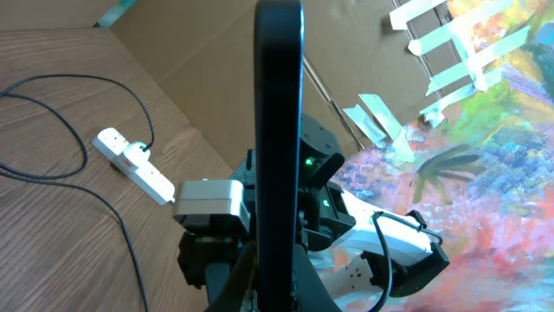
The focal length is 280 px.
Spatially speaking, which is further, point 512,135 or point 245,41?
point 512,135

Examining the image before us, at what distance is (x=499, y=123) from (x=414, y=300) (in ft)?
3.057

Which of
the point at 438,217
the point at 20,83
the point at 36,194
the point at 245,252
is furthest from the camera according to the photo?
the point at 438,217

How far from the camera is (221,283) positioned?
195 mm

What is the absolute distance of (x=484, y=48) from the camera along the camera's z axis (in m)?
0.884

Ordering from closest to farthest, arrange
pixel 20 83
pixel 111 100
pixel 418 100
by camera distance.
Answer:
1. pixel 20 83
2. pixel 111 100
3. pixel 418 100

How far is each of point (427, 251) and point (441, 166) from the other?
0.773 meters

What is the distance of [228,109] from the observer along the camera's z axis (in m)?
0.971

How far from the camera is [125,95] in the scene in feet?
2.470

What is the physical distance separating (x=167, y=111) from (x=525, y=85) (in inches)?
46.61

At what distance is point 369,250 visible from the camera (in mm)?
399

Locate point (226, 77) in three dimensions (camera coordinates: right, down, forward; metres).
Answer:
(-0.169, -0.260, 0.925)

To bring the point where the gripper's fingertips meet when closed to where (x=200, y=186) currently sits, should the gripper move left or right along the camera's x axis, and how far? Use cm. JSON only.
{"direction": "left", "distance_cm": 4.8}

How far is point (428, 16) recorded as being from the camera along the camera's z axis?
2.761 ft

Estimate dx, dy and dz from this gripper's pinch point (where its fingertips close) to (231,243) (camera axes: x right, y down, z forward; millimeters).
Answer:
(-34, 32, 117)

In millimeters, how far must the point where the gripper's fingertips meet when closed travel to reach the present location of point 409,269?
420

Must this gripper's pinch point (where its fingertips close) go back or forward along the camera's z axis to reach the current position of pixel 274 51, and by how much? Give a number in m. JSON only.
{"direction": "back", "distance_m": 0.043}

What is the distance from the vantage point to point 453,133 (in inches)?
39.79

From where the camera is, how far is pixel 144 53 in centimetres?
90.1

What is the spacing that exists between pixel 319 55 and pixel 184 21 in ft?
1.413

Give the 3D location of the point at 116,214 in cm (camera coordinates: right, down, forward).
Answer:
(-31.4, 11.2, 54.3)

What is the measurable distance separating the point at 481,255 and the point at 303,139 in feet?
4.658

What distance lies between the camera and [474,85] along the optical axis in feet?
3.064

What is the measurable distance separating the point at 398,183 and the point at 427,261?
2.396 ft

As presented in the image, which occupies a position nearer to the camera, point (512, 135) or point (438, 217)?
point (512, 135)

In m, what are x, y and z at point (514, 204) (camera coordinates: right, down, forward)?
(0.959, 0.192, 1.127)
